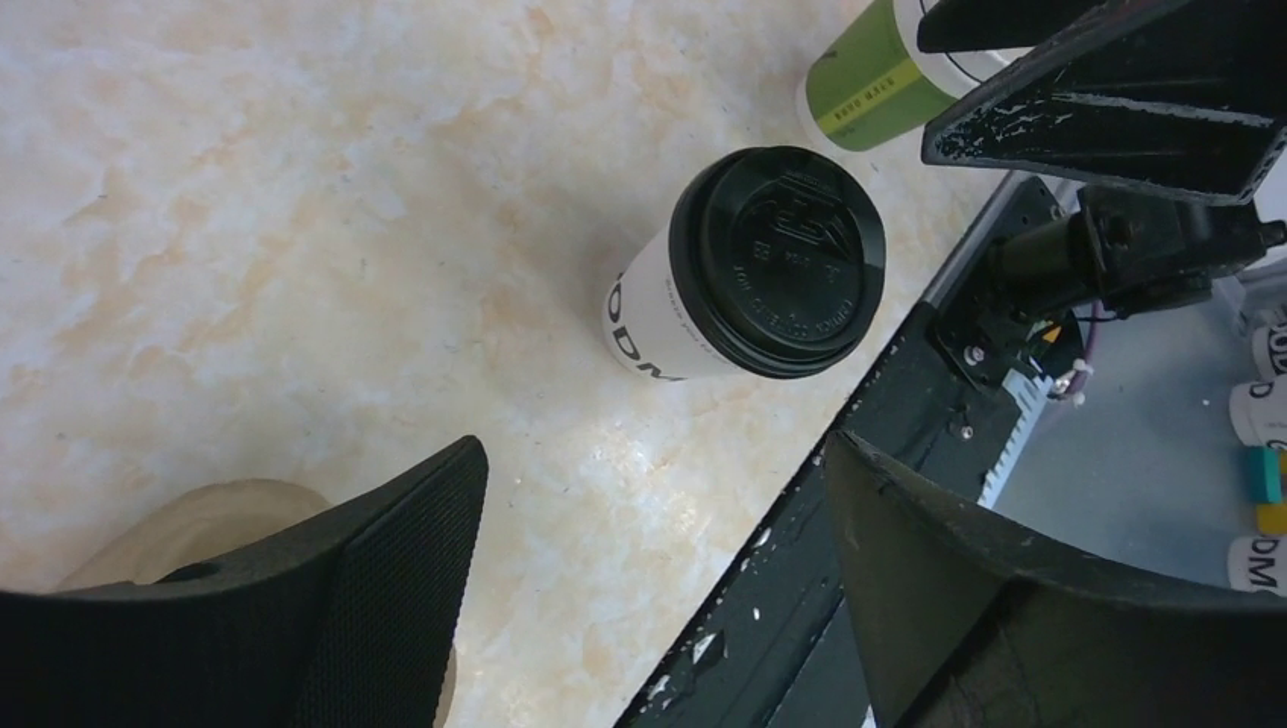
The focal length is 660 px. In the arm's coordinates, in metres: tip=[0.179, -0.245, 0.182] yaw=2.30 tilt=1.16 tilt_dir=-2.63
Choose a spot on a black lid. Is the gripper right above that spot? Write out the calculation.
Black lid: at (783, 228)
Spot straight below the gripper: (490, 486)
Offset right in the picture ≈ 0.075 m
Offset up in the picture ≈ 0.090 m
Picture right, in the arm's axes = (cos(yaw), sin(yaw)) = (cos(2.30), sin(2.30)) = (-0.666, 0.746)
Picture up, in the arm's axes = (-sin(yaw), cos(yaw)) = (-0.746, -0.666)
Move = offset right · picture right + offset up · picture up = 0.075 · (-0.666, 0.746) + 0.090 · (-0.746, -0.666) = (-0.117, -0.004) m
Goal = tip + move = (0.179, -0.245) + (-0.117, -0.004) = (0.062, -0.249) m
Length of the move = √((-0.117)² + (-0.004)²) = 0.117 m
Lined up (within 0.02 m)? 0.117 ≥ 0.02, so no
